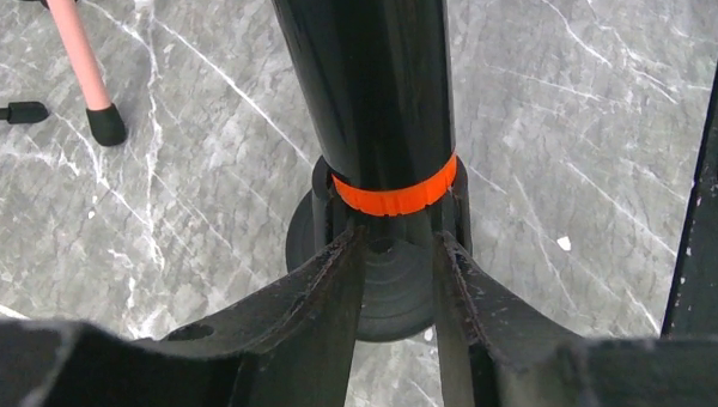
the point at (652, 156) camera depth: 344 mm.
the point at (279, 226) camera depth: 341 mm.
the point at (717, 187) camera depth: 331 mm.
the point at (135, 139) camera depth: 367 mm.
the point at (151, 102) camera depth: 377 mm.
